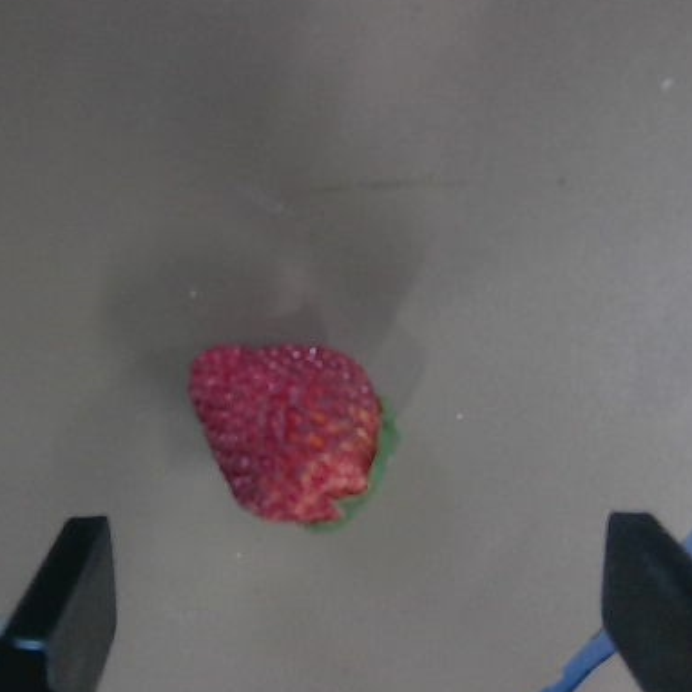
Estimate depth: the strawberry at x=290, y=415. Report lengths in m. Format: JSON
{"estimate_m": 0.152}
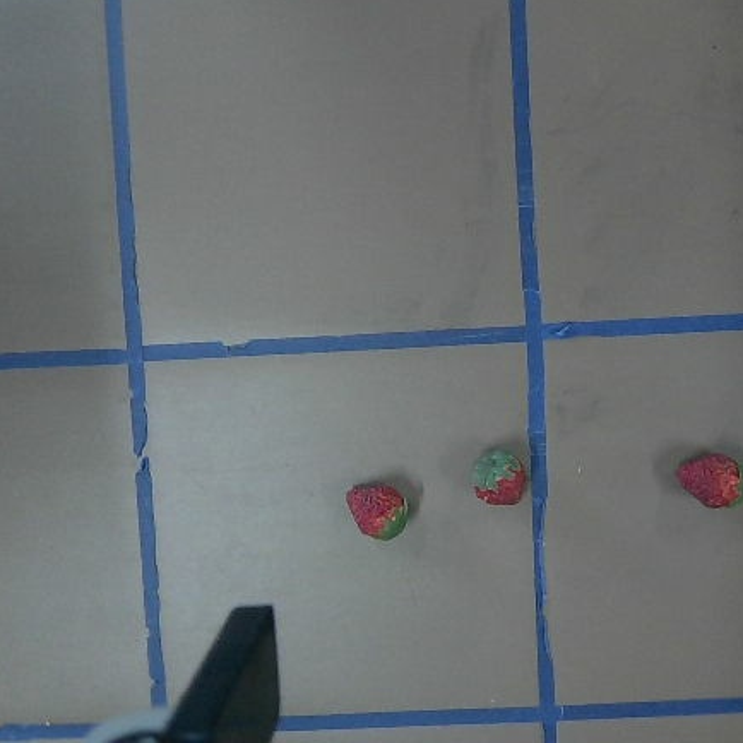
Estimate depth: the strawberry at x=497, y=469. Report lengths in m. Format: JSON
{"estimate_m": 0.463}
